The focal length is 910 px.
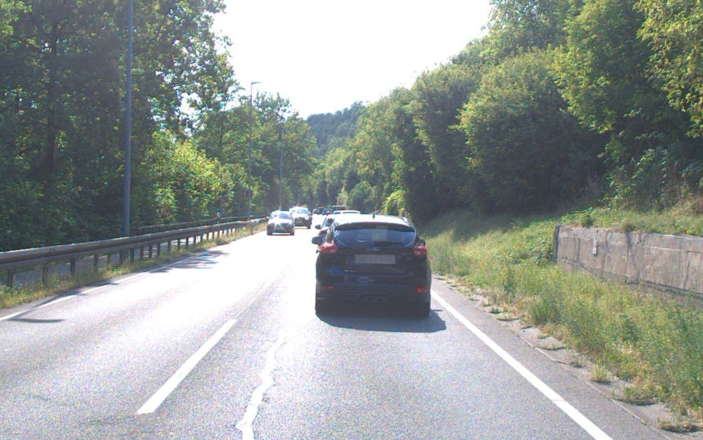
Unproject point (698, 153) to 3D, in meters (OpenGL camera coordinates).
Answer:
(7.60, 1.39, -19.89)

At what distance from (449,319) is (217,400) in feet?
21.2

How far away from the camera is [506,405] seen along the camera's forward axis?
7.34 meters

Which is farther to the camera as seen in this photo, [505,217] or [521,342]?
[505,217]

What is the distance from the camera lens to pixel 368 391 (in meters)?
7.78

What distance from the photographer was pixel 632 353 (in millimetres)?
9730

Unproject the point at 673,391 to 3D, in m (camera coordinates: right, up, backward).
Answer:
(2.73, -1.38, -7.71)

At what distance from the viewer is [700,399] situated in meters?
7.34

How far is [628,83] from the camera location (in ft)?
75.9

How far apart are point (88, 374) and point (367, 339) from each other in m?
3.61

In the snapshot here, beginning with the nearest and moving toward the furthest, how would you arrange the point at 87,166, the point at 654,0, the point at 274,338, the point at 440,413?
the point at 440,413 < the point at 274,338 < the point at 654,0 < the point at 87,166

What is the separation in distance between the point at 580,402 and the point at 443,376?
143cm

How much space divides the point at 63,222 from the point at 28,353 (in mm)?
21173

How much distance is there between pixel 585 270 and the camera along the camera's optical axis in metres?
17.8

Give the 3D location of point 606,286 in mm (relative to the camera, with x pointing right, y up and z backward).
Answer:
(4330, -1074, -15459)

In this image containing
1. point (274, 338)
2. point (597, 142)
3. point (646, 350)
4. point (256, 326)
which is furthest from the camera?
point (597, 142)

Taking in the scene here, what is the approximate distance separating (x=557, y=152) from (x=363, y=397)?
24.2 m

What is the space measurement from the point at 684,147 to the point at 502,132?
13.7m

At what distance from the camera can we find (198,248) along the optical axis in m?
35.7

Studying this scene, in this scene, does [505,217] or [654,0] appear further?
[505,217]

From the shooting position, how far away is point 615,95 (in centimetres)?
2321

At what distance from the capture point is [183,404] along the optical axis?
7196 mm

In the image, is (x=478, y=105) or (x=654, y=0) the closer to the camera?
(x=654, y=0)
